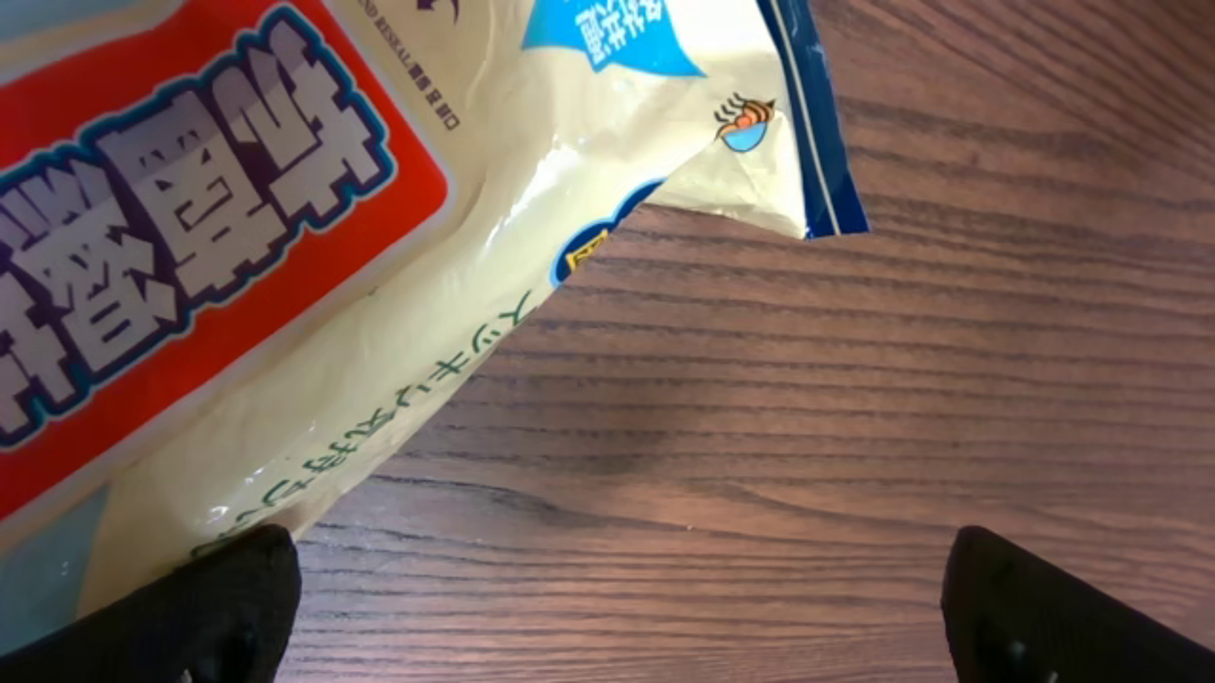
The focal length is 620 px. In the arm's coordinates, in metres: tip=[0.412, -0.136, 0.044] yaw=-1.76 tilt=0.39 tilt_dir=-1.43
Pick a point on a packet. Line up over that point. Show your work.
Packet: pixel (317, 179)
Going straight down, the gripper lands at: (523, 420)
Gap right in the image ≈ -0.033 m
Gap up in the image ≈ 0.058 m
Image right, in the arm's axes = (cos(yaw), sin(yaw)) = (cos(-1.76), sin(-1.76)) = (-0.188, -0.982)
Image up, in the arm's axes = (-sin(yaw), cos(yaw)) = (0.982, -0.188)
Move = gap right × image right + gap up × image up = -0.033 × (-0.188, -0.982) + 0.058 × (0.982, -0.188) = (0.063, 0.022) m
New position = tip + move = (0.412, -0.136) + (0.063, 0.022) = (0.475, -0.114) m
Length of the move = √(0.063² + 0.022²) = 0.067 m
Lined up before moving (within 0.02 m)? 0.067 ≥ 0.02, so no
